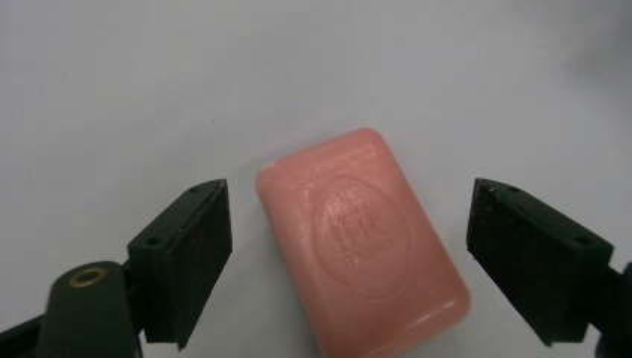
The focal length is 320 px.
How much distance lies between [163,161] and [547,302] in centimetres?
14.7

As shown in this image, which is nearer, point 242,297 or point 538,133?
point 242,297

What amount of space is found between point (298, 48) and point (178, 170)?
0.088 metres

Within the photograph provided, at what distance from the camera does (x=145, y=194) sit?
141mm

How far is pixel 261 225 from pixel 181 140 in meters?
0.056

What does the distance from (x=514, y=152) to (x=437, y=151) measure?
38 millimetres

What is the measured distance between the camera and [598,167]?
0.497 ft

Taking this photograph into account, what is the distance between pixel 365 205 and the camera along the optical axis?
0.374 ft

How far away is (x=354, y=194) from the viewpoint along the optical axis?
0.378 feet

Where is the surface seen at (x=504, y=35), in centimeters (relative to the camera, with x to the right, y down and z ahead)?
(10.4, -8.0, 17.8)

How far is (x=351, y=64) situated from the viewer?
0.168 m

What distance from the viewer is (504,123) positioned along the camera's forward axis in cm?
15.9

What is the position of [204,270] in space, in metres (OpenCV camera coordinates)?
(-0.028, 0.023, 0.080)

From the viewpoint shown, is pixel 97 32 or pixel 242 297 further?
pixel 97 32

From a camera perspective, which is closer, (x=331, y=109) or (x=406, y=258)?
(x=406, y=258)

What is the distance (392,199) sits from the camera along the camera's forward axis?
0.377 feet

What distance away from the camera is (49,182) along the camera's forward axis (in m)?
0.142

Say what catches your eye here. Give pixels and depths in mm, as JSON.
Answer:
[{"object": "pink soap bar", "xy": [361, 240], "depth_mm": 110}]
